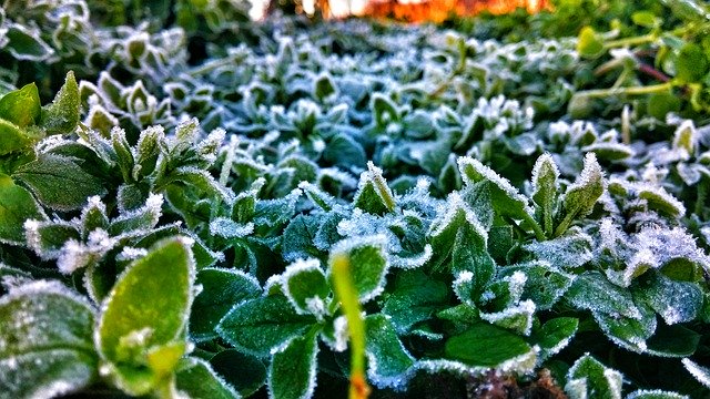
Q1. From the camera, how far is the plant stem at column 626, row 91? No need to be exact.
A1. roughly 13 in

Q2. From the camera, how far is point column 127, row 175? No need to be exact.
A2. roughly 8 in

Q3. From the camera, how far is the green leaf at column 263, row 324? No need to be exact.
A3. roughly 7 in

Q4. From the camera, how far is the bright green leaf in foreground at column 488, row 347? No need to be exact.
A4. roughly 7 in

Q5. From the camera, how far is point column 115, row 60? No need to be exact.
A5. roughly 13 in

